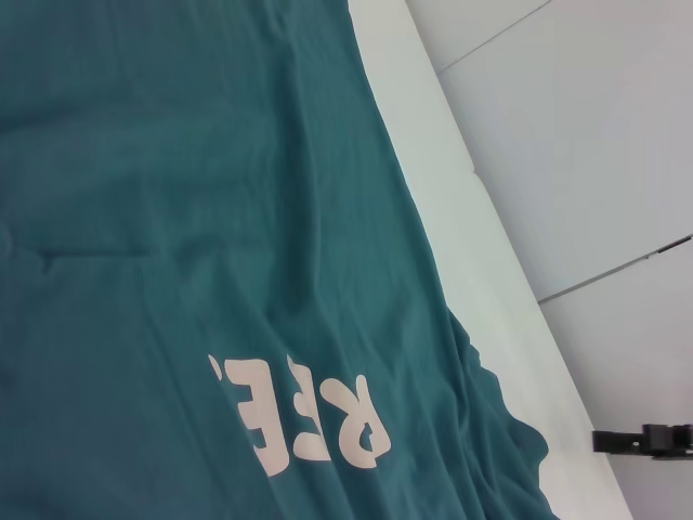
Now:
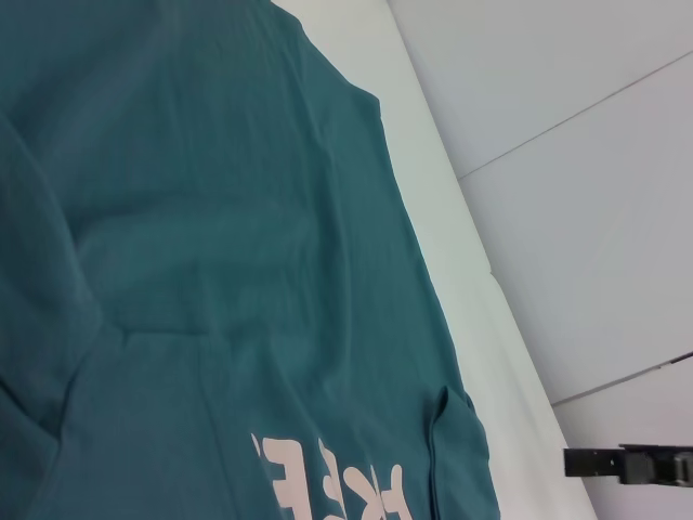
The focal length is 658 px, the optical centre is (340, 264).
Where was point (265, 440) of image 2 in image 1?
[227, 362]
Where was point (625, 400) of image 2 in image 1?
[612, 292]
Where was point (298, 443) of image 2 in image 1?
[265, 362]
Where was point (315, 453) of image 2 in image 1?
[284, 370]
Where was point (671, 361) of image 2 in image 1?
[659, 250]
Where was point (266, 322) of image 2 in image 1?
[222, 237]
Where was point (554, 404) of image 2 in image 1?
[542, 301]
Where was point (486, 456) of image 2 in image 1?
[470, 359]
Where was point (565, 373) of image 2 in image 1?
[552, 269]
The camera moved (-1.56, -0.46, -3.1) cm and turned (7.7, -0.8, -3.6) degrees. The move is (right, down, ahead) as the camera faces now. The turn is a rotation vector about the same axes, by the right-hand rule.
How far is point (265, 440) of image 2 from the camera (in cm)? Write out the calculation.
Match in image 1: (227, 362)
Lens distortion: small
With the camera's turn undone = (227, 362) rotated by (-7.7, 0.8, 3.6) degrees = (224, 447)
Shift in x = 224 - 265 = -41 px
Pixels from centre = 224 - 340 = -116 px
Depth = (focal length · move right - pixels from centre · move ahead) / shift = (658 · (-1.56) - (-116) · (-3.1)) / (-41) = (-1026.48 - 359.6) / (-41) = -1386.08 / (-41) = 33.8 cm
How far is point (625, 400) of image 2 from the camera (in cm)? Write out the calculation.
Match in image 1: (612, 292)
Lens distortion: small
With the camera's turn undone = (612, 292) rotated by (-7.7, 0.8, 3.6) degrees = (622, 400)
Shift in x = 622 - 625 = -3 px, too small to triangulate
Depth ≈ 87.3 cm
